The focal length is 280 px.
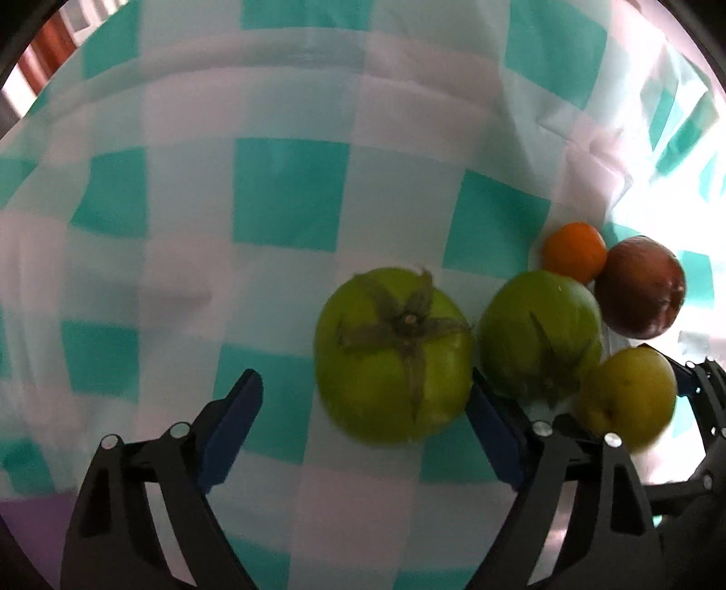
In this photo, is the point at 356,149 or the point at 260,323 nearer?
the point at 356,149

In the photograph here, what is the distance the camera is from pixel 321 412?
124 mm

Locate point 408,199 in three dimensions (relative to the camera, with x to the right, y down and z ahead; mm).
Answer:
(22, -48, 127)

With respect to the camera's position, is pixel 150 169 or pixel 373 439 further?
pixel 150 169

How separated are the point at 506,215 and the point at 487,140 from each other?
0.139 ft

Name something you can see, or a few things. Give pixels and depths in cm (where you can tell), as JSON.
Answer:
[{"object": "dark red apple", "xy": [644, 288]}, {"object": "yellow-green pear-like fruit", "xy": [629, 401]}, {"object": "teal-and-white checked tablecloth", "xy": [282, 194], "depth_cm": 12.3}]

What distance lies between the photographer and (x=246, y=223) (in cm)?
13.0

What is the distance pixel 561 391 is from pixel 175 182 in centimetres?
19.8

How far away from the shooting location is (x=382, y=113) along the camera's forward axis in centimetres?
9.9

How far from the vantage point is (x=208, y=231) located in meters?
0.130

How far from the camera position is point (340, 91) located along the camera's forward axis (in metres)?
0.092

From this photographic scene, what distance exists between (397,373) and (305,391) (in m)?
0.067

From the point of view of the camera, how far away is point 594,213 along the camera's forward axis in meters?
0.122

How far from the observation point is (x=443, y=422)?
0.268ft

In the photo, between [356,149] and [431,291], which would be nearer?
[431,291]

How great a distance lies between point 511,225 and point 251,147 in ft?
0.447

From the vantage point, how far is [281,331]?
0.136 m

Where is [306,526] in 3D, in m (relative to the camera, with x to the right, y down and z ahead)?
(-0.028, 0.113, 0.104)
